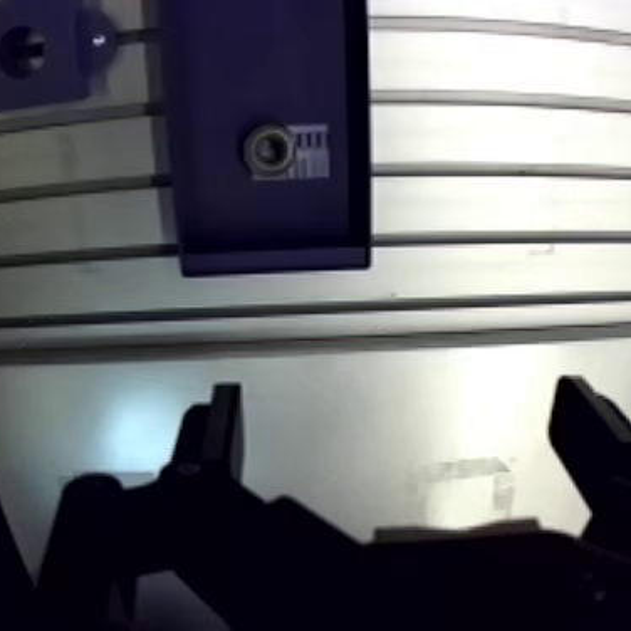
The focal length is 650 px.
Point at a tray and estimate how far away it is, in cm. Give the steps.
Pixel: (250, 69)
Opposite edges: (168, 138), (368, 135)
Size in pixels = √((368 − 168)² + (138 − 135)²) = 200 px
Actual size ≈ 12.7 cm
Distance = focal length × actual size ÷ size in pixels = 650 × 12.7 ÷ 200 = 41.3 cm
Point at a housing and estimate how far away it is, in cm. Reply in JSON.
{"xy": [22, 52], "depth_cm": 37.6}
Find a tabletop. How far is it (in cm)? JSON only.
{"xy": [620, 202], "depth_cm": 43.0}
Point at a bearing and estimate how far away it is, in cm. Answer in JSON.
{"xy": [267, 150], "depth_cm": 40.8}
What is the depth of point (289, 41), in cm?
37.9
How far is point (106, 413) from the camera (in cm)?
49.2
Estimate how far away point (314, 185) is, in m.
0.420
